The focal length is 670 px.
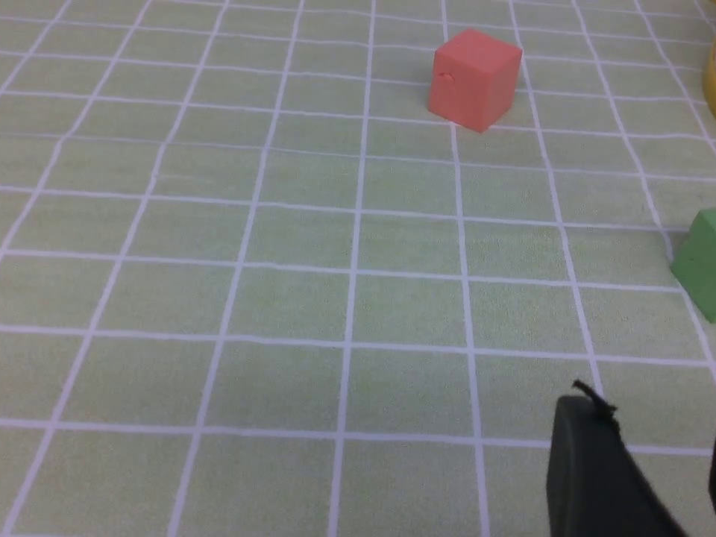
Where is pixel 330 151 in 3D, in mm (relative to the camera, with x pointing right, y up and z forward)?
(-14, 60, 347)

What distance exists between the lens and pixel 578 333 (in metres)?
0.267

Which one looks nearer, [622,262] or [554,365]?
[554,365]

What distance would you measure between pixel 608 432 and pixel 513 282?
0.191 m

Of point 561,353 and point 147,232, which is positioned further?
point 147,232

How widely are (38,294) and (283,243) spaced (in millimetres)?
97

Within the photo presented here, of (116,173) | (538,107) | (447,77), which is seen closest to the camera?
(116,173)

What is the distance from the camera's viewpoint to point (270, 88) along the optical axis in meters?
0.388

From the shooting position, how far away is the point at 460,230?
0.308 metres

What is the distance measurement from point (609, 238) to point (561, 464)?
22.6 cm

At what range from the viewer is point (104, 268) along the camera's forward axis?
283 mm

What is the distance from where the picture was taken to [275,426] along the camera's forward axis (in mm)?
232

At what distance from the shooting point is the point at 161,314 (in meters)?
0.266

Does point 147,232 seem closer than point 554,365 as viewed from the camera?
No

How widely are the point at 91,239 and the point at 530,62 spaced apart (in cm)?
28.2

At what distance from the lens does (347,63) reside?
41.0cm

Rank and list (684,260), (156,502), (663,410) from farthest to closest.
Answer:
(684,260) → (663,410) → (156,502)

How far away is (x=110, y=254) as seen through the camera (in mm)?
288

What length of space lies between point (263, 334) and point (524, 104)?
219mm

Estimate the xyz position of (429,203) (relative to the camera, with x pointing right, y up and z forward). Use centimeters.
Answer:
(3.4, 3.1, 32.0)

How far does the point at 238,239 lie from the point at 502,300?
11.7cm

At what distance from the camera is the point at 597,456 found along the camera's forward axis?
0.093 m

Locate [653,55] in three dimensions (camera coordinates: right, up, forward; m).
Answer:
(0.194, 0.140, 0.436)
